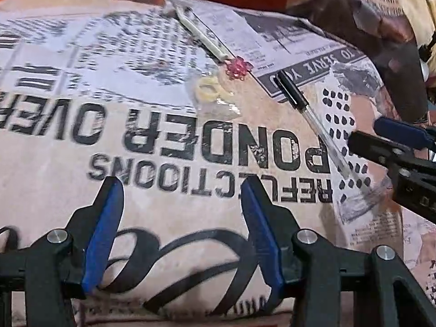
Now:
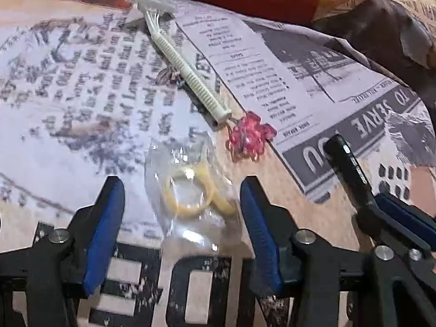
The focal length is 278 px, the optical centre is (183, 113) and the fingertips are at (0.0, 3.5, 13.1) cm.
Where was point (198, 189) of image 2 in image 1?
[213, 90]
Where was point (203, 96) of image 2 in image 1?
[212, 49]
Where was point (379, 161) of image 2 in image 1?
[324, 87]
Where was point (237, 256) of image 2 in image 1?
[235, 122]
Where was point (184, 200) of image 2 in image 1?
[206, 94]
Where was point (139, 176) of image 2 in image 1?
[182, 85]
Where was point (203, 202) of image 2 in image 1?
[217, 96]
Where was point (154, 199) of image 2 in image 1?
[190, 95]
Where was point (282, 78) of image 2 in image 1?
[257, 41]
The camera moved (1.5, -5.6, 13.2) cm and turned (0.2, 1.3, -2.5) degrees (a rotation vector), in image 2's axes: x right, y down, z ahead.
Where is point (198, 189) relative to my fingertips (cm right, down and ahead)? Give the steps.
Same point in image 1: (213, 90)
Lens distortion: small
Without the rotation = (213, 90) rotated by (-0.2, -1.3, 2.5) degrees = (208, 92)
Parallax in y = 92 − 189 = -97 px
Pixels from centre = 92 − 113 = -21 px
Depth = (focal length × move down − pixels from centre × move ahead) ÷ parallax = (278 × (-5.6) − (-21) × 13.2) ÷ (-97) = (-1556.8 − (-277.2)) ÷ (-97) = -1279.6 ÷ (-97) = 13.2 cm
Right of the camera = (x − centre x) × depth ÷ focal length = (198 − 183) × 13.2 ÷ 278 = 0.7 cm
Down from the camera = (y − centre y) × depth ÷ focal length = (189 − 113) × 13.2 ÷ 278 = 3.6 cm
Offset = (right, down, depth) − fingertips = (0.7, 3.6, 13.2) − (0.0, 3.5, 13.1) = (0.7, 0.1, 0.1) cm
If I closed now, would that point be between the fingertips? yes
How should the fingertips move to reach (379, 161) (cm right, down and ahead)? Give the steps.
Same point in image 1: (324, 87)
Lens distortion: too large to triangulate
Depth ≈ 16.0 cm
Right of the camera ≈ 14.0 cm
Down from the camera ≈ 3.5 cm
Offset = (right, down, depth) − fingertips = (14.0, 3.5, 16.0) − (0.0, 3.5, 13.1) = (14.0, 0.0, 2.9) cm
If I closed now, would that point be between the fingertips? no
